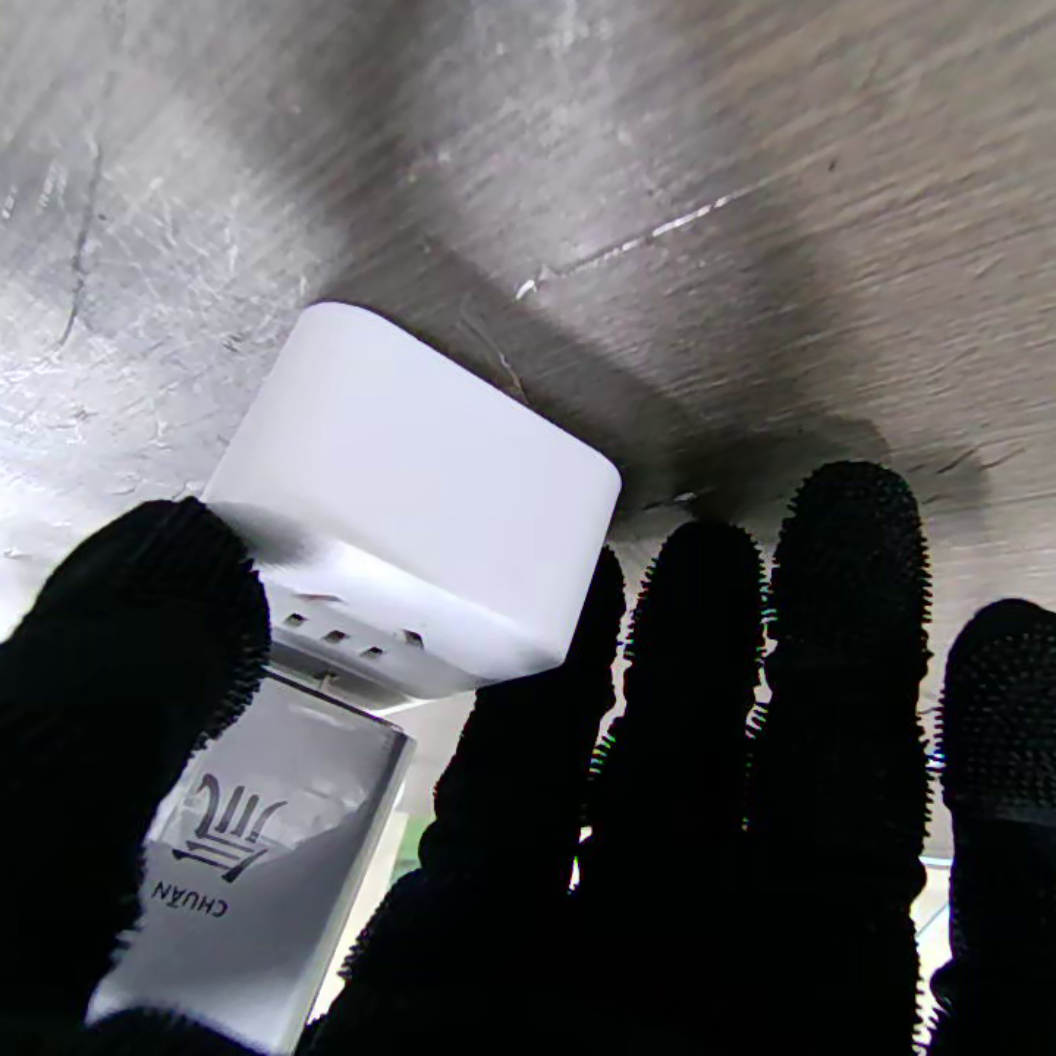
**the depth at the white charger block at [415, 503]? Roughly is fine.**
The white charger block at [415, 503] has a depth from the camera of 3 in.

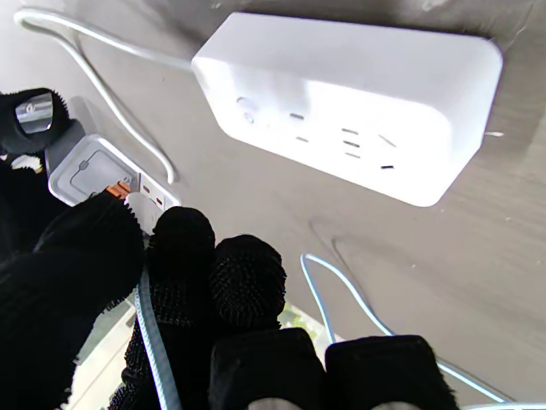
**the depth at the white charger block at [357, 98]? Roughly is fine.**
The white charger block at [357, 98] has a depth from the camera of 4 in.

